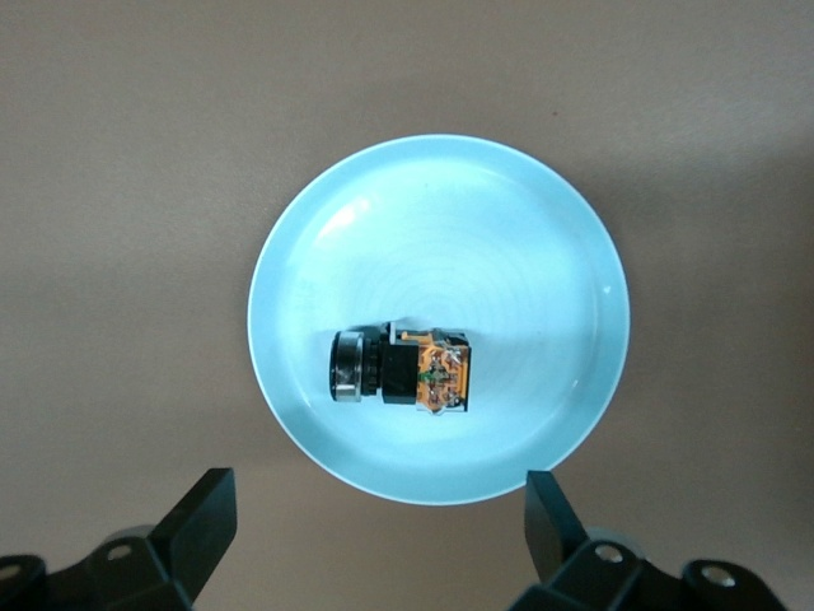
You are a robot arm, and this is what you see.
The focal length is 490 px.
which way to nudge the arm for the blue plate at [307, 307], left or right
Reply in plain English.

Aligning the TCP with the blue plate requires a shift to the left.

Please give the horizontal and the vertical move that line up the jaws with the orange switch. Give it in inches. Reply in plain English.

Aligning the claw with the orange switch in the gripper's frame takes 0.3 inches to the right and 1.1 inches up.

Would the orange switch remain out ahead of the end effector after it moves 1 inch forward?

yes

